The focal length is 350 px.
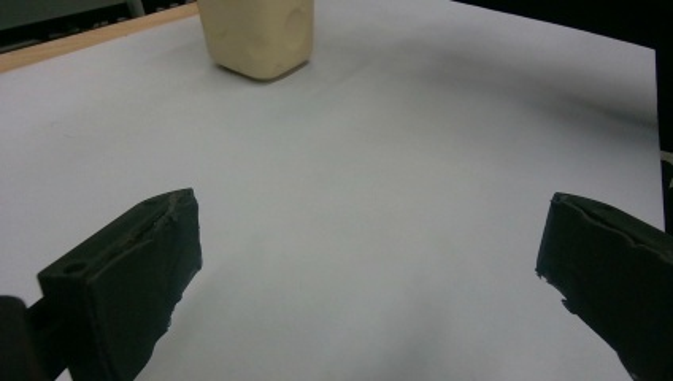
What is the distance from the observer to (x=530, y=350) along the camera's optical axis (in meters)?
0.157

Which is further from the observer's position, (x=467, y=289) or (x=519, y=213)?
(x=519, y=213)

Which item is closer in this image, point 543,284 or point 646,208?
point 543,284

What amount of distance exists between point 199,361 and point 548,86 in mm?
386

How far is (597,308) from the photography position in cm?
7.3

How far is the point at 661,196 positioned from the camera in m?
0.239

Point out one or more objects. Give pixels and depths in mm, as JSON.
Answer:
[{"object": "cream cup", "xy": [259, 37], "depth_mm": 284}]

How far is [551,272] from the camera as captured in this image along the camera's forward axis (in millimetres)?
83

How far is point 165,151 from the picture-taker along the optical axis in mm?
240

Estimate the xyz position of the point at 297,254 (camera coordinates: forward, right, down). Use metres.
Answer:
(0.186, -0.021, 0.034)

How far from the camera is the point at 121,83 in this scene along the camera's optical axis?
0.993 ft

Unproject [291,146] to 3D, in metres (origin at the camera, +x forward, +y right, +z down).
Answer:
(0.252, -0.033, -0.032)

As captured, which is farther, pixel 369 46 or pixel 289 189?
pixel 369 46

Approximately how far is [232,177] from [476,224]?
157mm

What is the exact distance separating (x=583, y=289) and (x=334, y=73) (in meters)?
0.303

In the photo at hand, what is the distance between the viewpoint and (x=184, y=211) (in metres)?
0.080

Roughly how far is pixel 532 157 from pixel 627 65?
0.870 ft

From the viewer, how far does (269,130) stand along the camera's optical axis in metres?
0.264
